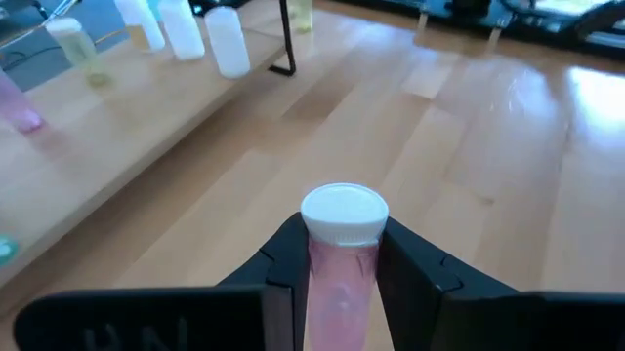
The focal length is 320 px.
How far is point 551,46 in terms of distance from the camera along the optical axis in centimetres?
43.7

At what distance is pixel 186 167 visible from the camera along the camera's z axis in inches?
12.69

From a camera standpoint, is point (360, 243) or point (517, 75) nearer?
point (360, 243)

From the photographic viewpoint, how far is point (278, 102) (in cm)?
38.4

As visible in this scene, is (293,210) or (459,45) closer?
(293,210)

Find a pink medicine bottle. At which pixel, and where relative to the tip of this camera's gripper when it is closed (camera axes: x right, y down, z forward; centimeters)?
[342,283], offset (-0.2, 1.2, -1.6)

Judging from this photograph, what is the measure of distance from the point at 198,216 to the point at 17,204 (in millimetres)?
135

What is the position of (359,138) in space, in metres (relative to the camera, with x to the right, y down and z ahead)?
(0.048, -0.042, 0.339)

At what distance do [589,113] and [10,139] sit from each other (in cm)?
59.6

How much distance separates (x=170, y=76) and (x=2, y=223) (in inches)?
7.86

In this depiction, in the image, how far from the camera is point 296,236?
0.09 metres

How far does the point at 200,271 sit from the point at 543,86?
44.0 centimetres

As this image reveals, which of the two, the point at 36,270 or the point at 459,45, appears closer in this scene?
the point at 36,270

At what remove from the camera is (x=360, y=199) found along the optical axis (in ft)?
0.32

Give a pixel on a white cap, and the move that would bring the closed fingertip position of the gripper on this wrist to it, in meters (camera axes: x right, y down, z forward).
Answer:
(344, 214), offset (-0.002, -0.008, -0.017)

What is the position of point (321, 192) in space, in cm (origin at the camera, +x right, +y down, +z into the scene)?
(0.2, 0.5, 10.2)

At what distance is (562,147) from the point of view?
320 mm

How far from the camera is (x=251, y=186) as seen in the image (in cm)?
30.3

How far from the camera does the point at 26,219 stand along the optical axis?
23.4cm
